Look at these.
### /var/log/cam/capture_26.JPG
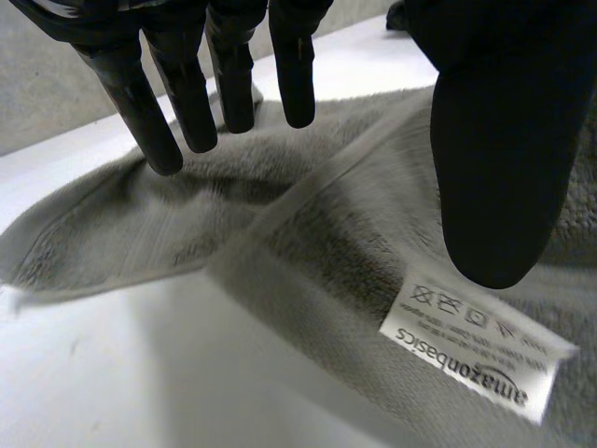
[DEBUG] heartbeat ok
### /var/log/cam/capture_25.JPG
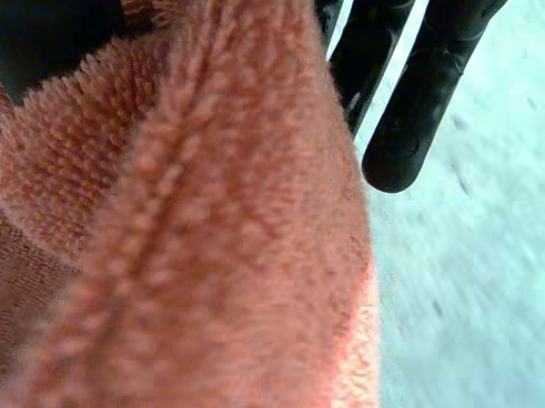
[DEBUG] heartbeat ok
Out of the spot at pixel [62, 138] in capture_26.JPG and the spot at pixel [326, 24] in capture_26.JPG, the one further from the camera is the spot at pixel [326, 24] in capture_26.JPG.
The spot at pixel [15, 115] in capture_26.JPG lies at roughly 0.530 m from the camera.
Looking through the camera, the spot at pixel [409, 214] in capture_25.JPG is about 0.490 m away.
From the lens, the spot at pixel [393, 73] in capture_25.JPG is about 0.538 m away.
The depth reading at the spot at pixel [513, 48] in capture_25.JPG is 0.557 m.
